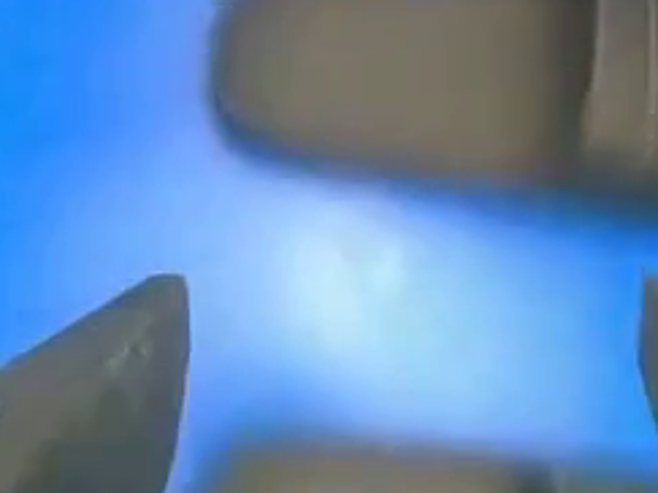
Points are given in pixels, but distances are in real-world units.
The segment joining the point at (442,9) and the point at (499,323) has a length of 133 mm.
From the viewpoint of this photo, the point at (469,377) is 357 mm away.
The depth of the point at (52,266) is 346 mm.
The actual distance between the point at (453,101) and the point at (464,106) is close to 5 mm.
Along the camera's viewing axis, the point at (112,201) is 352 mm out.
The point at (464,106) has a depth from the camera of 357 mm.
